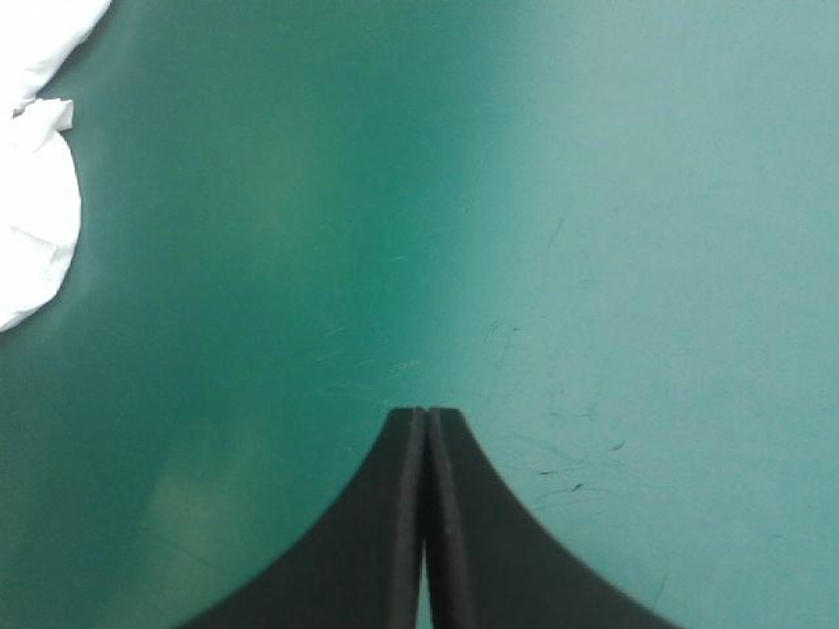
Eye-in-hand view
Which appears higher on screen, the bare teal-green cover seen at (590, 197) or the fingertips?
The bare teal-green cover seen at (590, 197) is higher in the picture.
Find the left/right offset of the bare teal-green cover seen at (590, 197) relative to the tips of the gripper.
I'd say 11.5 cm right.
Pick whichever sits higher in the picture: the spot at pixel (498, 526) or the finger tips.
The finger tips are higher in the picture.
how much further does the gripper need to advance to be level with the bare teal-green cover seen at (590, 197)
It's 33.0 cm.
